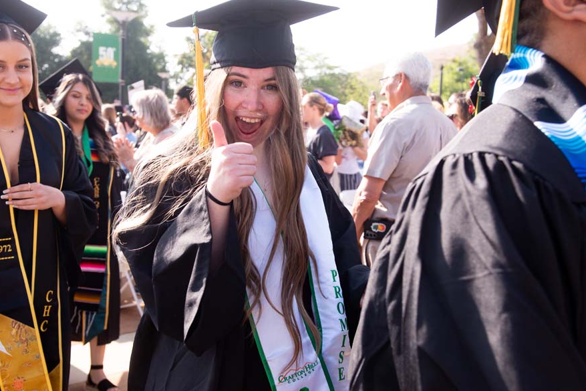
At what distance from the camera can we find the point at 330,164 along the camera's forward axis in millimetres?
6960

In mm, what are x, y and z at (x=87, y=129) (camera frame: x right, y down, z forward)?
(-1582, -510, 4815)

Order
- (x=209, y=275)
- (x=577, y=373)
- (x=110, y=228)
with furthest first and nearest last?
(x=110, y=228) > (x=209, y=275) > (x=577, y=373)

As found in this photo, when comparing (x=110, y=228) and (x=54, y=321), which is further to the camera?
(x=110, y=228)

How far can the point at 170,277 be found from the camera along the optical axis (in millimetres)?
1840

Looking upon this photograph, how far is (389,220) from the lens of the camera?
14.0 ft

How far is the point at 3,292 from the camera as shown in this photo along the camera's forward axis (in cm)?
273

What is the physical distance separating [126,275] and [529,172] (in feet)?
18.1

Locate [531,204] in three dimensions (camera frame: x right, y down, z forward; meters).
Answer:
(0.37, 0.01, 0.97)

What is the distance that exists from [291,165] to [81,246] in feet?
4.76

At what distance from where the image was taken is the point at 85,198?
125 inches

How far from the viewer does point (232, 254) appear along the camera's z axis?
1.84m

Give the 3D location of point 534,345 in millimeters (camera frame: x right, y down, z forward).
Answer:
(351, 217, 917)

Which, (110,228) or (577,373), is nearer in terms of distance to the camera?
(577,373)

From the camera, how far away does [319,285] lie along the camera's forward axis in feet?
6.75

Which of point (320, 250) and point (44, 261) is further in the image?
point (44, 261)

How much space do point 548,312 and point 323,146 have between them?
5.92m

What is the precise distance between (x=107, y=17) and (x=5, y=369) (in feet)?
230

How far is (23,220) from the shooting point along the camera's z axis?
9.31 ft

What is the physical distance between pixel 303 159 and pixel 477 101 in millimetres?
881

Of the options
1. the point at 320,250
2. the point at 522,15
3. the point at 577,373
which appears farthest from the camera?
the point at 320,250

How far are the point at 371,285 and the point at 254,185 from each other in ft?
3.40

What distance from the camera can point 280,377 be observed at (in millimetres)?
1933
